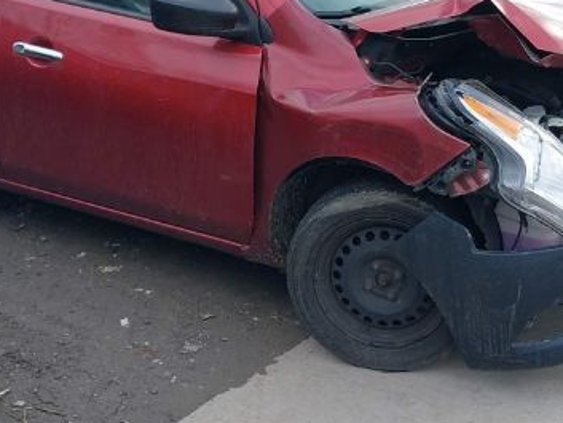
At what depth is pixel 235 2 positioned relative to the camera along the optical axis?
12.5 feet

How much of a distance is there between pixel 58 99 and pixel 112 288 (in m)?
0.77

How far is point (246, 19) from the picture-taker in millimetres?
3771

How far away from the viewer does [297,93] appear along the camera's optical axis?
3.69 meters

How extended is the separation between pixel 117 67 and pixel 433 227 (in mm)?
1350

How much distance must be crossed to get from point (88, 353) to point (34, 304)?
461mm

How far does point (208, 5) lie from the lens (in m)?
3.68

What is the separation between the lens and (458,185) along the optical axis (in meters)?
3.41

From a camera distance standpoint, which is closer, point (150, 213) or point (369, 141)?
point (369, 141)

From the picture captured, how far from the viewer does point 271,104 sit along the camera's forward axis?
147 inches

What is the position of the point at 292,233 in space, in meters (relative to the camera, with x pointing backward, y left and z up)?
(-3.96, -0.04, -0.08)

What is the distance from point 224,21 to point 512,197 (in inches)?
44.0

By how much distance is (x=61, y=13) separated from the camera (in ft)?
13.8

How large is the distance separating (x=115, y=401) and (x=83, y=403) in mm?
102

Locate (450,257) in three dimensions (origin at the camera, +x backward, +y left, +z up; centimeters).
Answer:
(-344, -52, -14)

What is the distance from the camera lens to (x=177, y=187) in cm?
404

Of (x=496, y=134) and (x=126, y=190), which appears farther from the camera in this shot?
(x=126, y=190)

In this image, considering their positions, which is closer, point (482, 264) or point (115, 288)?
point (482, 264)

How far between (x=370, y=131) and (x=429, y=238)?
386 mm

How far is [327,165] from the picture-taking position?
12.4 ft

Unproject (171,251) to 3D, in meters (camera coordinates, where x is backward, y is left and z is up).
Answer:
(-4.70, 0.46, -0.16)
